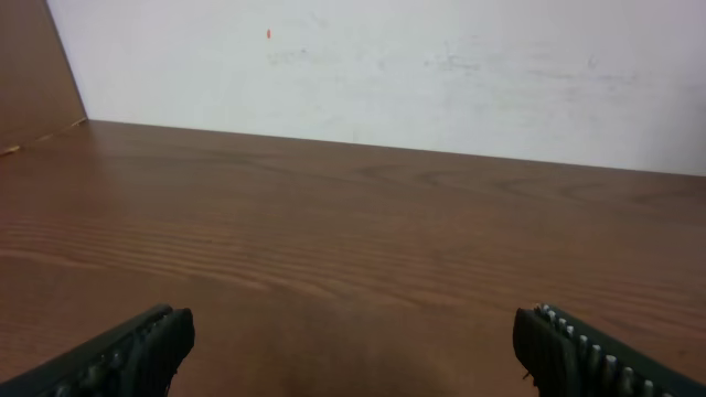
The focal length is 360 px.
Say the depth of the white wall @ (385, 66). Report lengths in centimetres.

55.5 cm

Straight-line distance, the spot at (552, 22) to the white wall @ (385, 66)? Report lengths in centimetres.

24.1 cm

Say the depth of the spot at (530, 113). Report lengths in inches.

22.3 in

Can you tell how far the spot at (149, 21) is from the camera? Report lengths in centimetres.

55.7 cm

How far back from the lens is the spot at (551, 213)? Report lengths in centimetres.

46.6 cm

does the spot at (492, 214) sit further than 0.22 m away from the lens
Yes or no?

Yes

